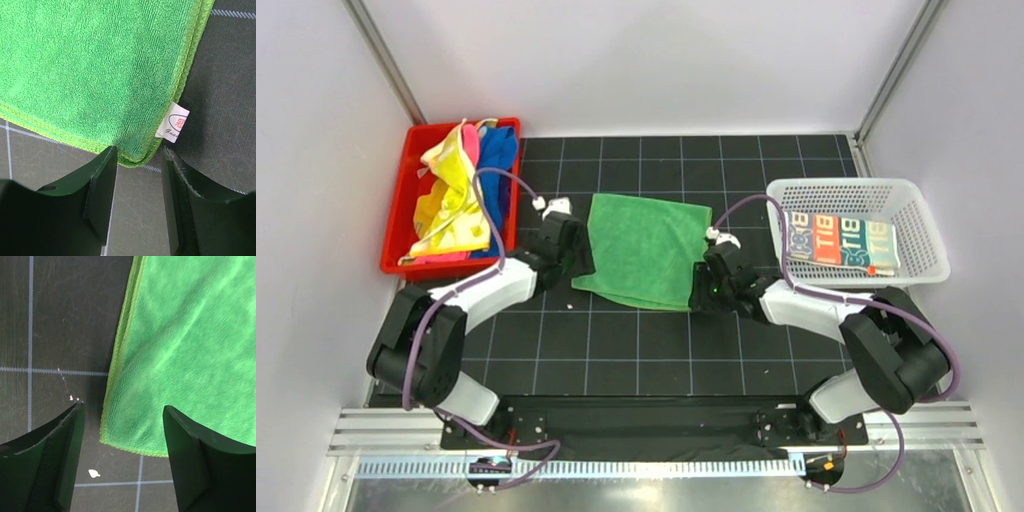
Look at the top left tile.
> Ignore everything else; how wide is the small white fabric tag near (176, 122), in cm? Number only.
1.4
> How long is the small white fabric tag near (176, 122) physically, in cm? Number only.
2.4
> Estimate the distance from the camera to the small white fabric tag near (176, 122). I need it in cm. Number only.
14.0
